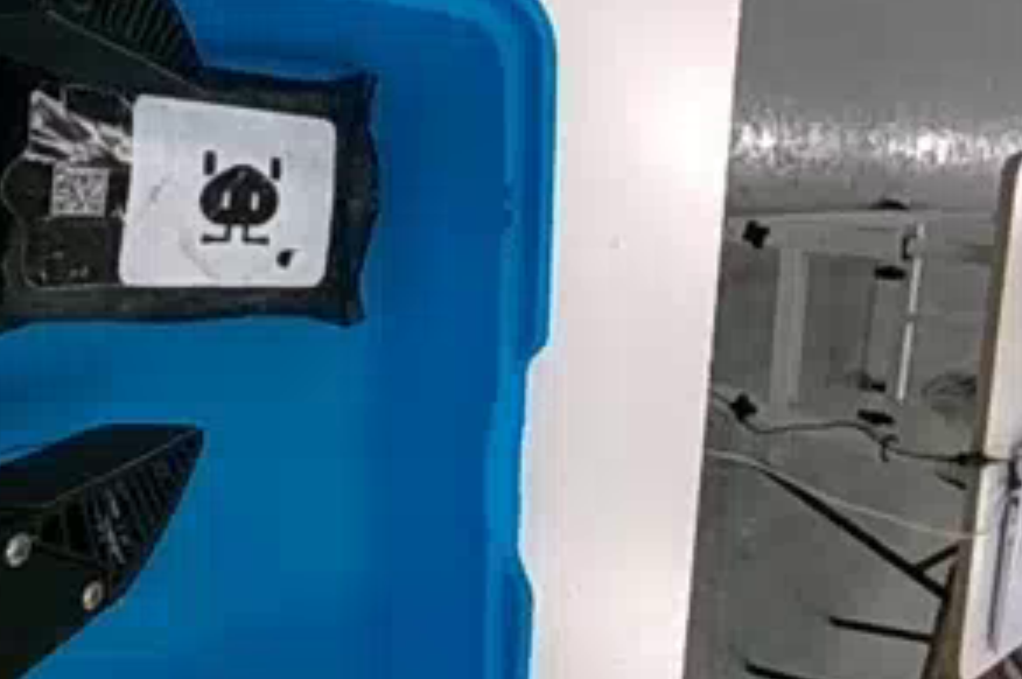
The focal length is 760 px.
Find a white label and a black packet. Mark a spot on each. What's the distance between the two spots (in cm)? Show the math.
White label: pixel (232, 166), depth ~ 22.7 cm
Black packet: pixel (47, 187), depth ~ 19.5 cm
Gap in the image plane ~ 4.0 cm
Depth gap = 22.7 - 19.5 = 3.2 cm
Distance = sqrt(gap in the image plane**2 + depth gap**2) = sqrt(4.0**2 + 3.2**2) = 5.1 cm
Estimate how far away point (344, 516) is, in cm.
30.0
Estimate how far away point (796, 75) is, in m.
1.737
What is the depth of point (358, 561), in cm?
30.6
